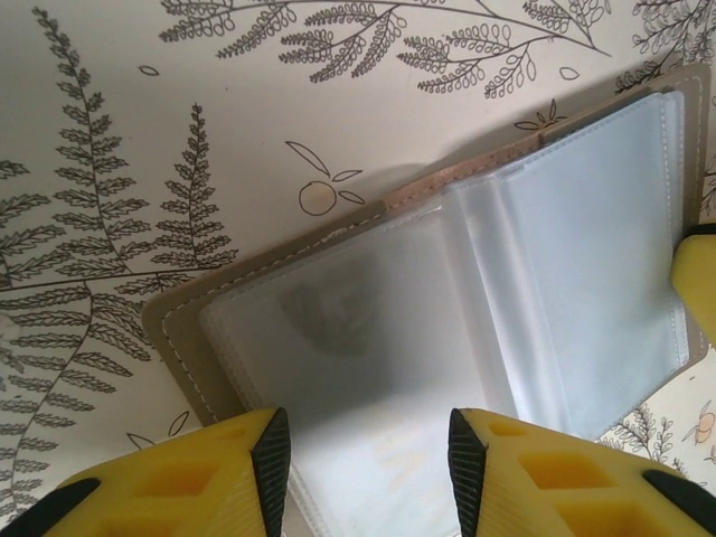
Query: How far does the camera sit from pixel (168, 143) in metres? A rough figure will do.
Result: 0.09
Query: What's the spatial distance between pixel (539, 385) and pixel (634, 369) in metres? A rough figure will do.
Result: 0.04
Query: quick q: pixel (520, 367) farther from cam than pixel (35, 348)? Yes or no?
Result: Yes.
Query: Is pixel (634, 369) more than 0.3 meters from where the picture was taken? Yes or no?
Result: No.
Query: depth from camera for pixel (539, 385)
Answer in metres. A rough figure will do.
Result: 0.13
